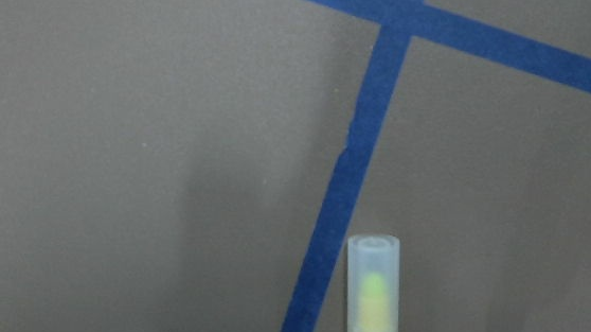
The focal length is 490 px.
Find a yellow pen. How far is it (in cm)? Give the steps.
Location: (373, 252)
Opposite edges: (347, 303), (397, 303)
Span in the image = 397 - 347 = 50 px
Actual span ≈ 1.6 cm
Distance from the camera = focal length × actual span / span in the image = 490 × 1.6 / 50 = 15.7 cm
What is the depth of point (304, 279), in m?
0.158
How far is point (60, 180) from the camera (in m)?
0.155
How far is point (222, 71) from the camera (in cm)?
15.3
